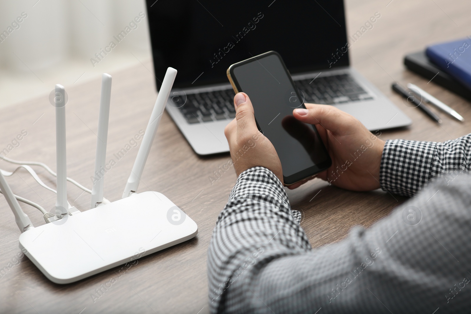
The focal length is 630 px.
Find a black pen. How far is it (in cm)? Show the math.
Position in the image: (415, 101)
Opposite edges: (392, 84), (441, 121)
Size in pixels = √((441 - 392)² + (121 - 84)²) = 61 px
Physical size ≈ 9.1 cm
Depth = focal length · physical size / size in pixels = 630 · 9.1 / 61 = 94.0 cm
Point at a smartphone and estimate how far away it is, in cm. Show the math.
Position in the image: (280, 115)
Opposite edges: (250, 58), (313, 174)
Size in pixels = √((313 - 250)² + (174 - 58)²) = 132 px
Physical size ≈ 16.1 cm
Depth = focal length · physical size / size in pixels = 630 · 16.1 / 132 = 76.8 cm
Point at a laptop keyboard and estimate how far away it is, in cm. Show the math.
Position in the image: (306, 86)
Opposite edges: (175, 106), (363, 89)
Size in pixels = √((363 - 175)² + (106 - 89)²) = 189 px
Physical size ≈ 27.4 cm
Depth = focal length · physical size / size in pixels = 630 · 27.4 / 189 = 91.3 cm
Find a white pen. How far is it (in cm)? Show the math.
Position in the image: (435, 101)
Opposite edges: (407, 84), (463, 120)
Size in pixels = √((463 - 407)² + (120 - 84)²) = 67 px
Physical size ≈ 9.9 cm
Depth = focal length · physical size / size in pixels = 630 · 9.9 / 67 = 93.1 cm
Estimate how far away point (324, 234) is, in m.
0.706
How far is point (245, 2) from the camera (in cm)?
91.4
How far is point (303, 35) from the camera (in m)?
0.953
